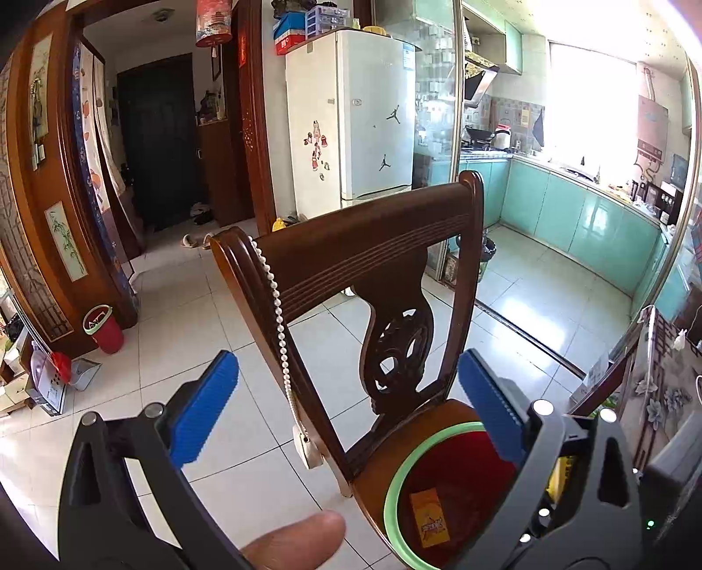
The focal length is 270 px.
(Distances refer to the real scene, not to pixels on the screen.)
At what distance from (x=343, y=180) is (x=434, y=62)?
91.2 centimetres

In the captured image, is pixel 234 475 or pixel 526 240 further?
pixel 526 240

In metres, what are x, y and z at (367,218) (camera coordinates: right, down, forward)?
(0.020, -0.063, 0.296)

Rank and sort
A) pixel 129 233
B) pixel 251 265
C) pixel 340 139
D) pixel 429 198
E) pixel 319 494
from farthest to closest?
pixel 129 233
pixel 340 139
pixel 319 494
pixel 429 198
pixel 251 265

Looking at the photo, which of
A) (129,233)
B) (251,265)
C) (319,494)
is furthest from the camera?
(129,233)

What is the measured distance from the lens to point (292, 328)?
143.5cm

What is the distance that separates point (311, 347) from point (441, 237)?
1.076 m

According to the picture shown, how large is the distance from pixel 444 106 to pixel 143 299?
2413mm

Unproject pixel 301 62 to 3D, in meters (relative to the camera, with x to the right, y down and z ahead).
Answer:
(-0.257, -1.128, 1.088)

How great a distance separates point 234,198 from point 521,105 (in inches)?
131.85

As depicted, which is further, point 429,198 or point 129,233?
point 129,233

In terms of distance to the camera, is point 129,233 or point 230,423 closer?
point 230,423

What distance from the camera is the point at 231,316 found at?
1508 millimetres

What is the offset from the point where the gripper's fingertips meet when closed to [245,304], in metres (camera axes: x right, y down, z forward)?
(-0.088, -0.010, 0.087)

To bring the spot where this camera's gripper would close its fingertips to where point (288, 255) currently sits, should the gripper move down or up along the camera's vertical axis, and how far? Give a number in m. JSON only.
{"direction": "up", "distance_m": 0.053}

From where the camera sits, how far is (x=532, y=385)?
1.029m

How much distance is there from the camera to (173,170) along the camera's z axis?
2585 mm

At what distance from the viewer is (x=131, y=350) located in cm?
121.2

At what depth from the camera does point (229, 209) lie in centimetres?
257.9

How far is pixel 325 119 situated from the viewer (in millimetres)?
1135

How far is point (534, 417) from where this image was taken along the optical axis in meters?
0.059

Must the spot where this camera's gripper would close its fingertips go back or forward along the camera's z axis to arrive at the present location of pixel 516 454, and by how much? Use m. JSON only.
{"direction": "back", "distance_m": 0.075}

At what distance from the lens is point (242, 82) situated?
126.0 centimetres

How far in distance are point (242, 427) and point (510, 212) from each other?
288.1cm

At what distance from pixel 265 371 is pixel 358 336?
50.6 centimetres

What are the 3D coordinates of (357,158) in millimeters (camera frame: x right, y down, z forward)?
(36, -545, 1185)

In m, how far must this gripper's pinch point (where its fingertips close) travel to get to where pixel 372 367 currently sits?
0.274
